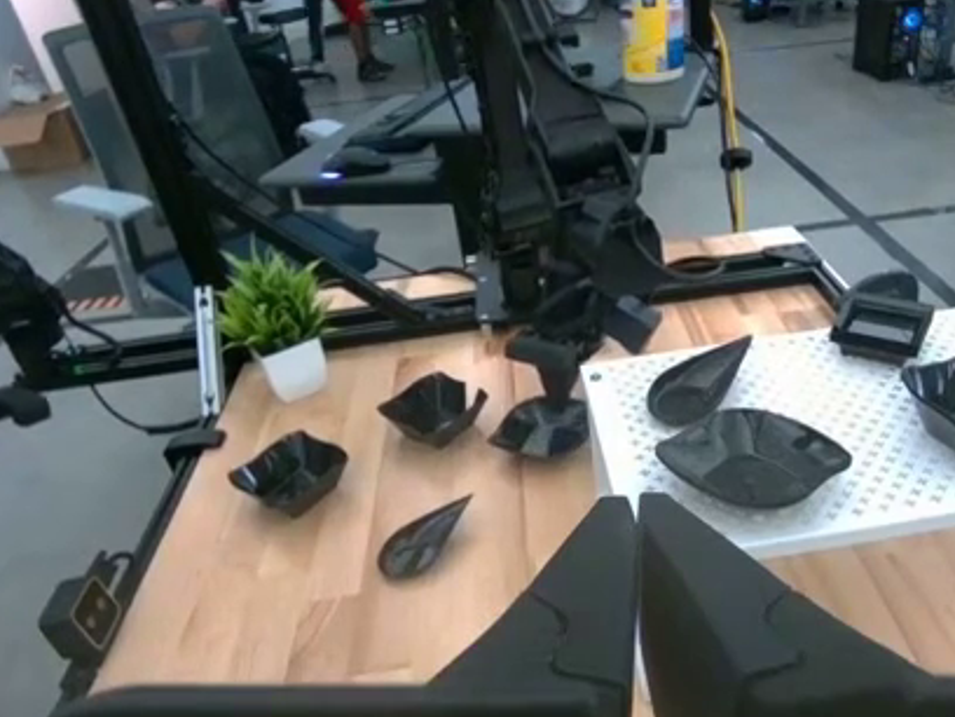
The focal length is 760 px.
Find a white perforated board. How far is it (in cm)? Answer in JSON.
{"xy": [907, 493], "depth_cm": 44.6}
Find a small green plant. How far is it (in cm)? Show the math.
Location: (272, 317)
Endpoints: (221, 303), (324, 303)
Apparent size = 324 − 221 = 103 px
Physical size ≈ 10.4 cm
Depth = focal length × physical size ÷ apparent size = 760 × 10.4 ÷ 103 = 76.7 cm
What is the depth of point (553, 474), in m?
0.698
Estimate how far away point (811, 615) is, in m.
0.070
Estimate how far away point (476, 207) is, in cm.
127.2
